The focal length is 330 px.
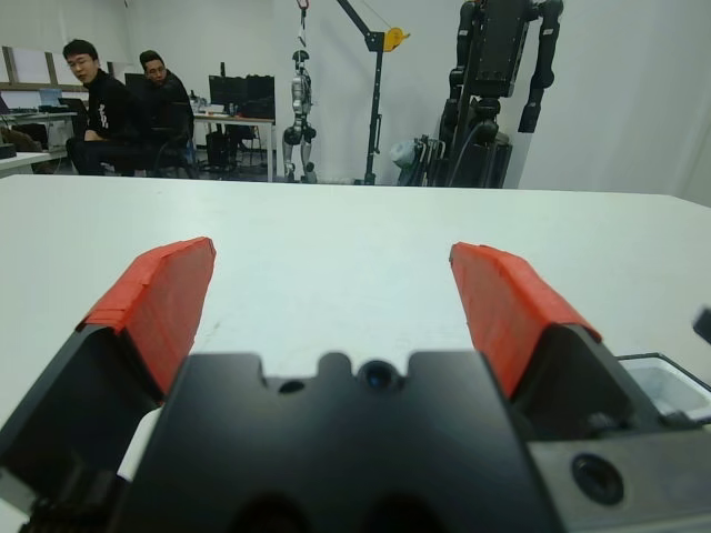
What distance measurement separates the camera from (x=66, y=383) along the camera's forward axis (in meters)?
0.061

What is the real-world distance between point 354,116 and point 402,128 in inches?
15.27

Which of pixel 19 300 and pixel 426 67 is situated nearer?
pixel 19 300

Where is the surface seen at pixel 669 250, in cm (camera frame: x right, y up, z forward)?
(42.2, 3.7, 41.2)

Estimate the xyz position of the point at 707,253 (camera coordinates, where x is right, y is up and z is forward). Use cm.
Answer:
(47.8, 3.3, 41.1)

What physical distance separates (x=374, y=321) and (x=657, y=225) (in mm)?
558

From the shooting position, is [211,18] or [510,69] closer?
[510,69]

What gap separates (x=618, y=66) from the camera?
83.22 inches

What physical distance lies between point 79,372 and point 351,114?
2783 millimetres

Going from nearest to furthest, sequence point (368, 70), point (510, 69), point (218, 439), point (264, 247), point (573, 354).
point (218, 439) → point (573, 354) → point (264, 247) → point (510, 69) → point (368, 70)

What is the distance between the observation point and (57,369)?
0.061 meters

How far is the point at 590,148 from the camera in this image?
234.0 centimetres

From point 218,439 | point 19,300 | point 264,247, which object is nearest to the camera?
point 218,439

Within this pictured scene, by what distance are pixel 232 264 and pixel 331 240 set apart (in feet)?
0.397

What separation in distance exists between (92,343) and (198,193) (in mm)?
539

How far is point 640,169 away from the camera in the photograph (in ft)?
7.921

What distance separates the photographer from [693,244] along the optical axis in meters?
0.437

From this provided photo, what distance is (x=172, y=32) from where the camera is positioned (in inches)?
159.64

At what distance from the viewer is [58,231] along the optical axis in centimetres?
36.9

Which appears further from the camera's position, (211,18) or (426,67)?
(211,18)

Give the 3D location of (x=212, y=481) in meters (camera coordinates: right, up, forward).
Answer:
(-0.015, -0.025, 0.041)

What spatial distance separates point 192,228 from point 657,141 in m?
3.273

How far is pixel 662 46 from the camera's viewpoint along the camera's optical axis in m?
2.038
